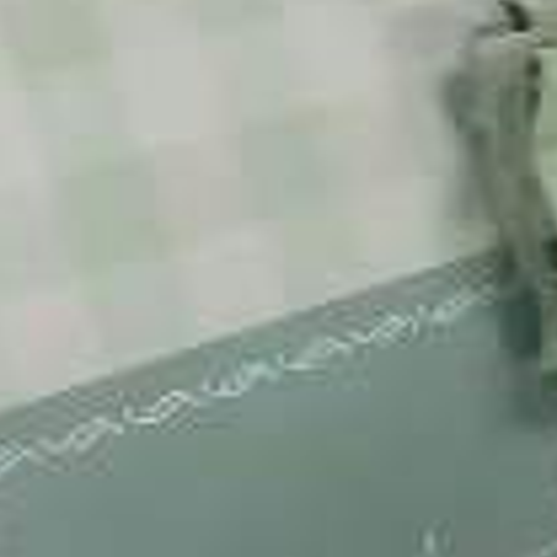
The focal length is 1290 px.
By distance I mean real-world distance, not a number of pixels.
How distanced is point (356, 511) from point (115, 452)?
0.11 metres

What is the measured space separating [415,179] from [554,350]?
9.7 centimetres

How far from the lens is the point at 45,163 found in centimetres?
48.7

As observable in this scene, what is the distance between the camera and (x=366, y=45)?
55.7 cm

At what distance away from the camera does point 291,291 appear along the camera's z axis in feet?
1.72

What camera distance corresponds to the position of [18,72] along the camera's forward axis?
0.49 meters

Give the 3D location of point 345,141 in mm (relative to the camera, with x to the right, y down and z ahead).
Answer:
(27, -56, 546)

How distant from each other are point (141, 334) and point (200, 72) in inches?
4.29

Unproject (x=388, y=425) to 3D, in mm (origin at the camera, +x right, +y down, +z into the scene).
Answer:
(45, 61, 535)

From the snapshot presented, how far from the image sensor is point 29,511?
46.3cm

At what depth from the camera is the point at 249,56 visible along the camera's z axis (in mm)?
532

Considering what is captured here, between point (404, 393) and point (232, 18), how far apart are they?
168 mm

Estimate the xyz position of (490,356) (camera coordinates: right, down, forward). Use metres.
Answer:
(0.090, 0.034, 0.562)

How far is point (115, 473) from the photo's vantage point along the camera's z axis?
479mm

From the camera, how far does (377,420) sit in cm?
53.3

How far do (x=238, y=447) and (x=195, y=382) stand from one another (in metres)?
0.03

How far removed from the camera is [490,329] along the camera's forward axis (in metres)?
0.56

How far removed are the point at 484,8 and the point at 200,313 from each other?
194 millimetres
